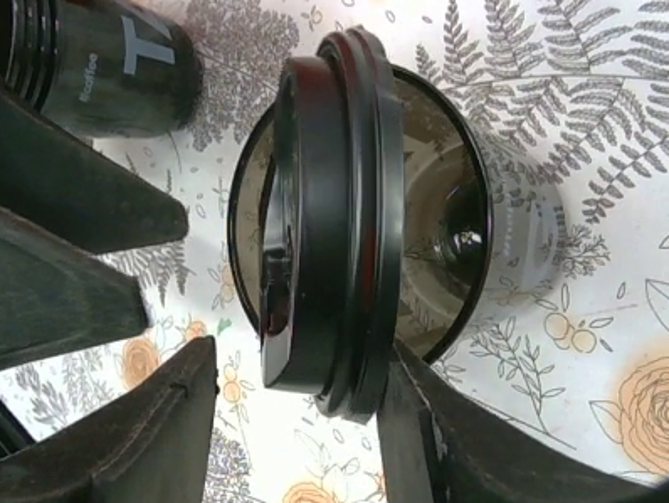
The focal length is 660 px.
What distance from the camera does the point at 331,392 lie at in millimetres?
138

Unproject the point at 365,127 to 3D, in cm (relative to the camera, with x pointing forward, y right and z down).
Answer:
(12.5, 0.6, -2.3)

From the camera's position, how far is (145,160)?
15.26 inches

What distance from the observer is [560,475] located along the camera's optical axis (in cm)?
7.4

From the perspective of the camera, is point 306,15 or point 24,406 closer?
point 306,15

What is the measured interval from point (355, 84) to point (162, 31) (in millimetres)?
231

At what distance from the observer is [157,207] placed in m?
0.232

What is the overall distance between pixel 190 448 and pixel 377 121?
6.9 cm

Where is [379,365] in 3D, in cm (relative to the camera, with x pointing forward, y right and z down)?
(13.1, 0.9, 2.3)

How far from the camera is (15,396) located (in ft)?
1.619

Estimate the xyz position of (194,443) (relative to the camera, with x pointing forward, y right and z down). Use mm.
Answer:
(118, -26, 35)

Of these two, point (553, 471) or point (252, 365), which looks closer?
point (553, 471)

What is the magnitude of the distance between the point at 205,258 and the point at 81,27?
130 millimetres

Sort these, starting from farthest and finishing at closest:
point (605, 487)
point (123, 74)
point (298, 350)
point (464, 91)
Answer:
1. point (123, 74)
2. point (464, 91)
3. point (298, 350)
4. point (605, 487)

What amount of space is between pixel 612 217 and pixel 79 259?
0.173 metres

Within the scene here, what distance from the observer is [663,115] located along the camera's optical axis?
0.217m

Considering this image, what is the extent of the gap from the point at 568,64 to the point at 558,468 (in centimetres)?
19.0

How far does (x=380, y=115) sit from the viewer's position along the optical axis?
125mm

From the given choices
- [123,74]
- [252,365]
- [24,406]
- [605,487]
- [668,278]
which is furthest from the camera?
[24,406]

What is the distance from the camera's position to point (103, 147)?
0.417 metres

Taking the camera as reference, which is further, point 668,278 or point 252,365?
point 252,365

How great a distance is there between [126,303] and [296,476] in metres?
0.200

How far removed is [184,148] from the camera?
36.5 centimetres
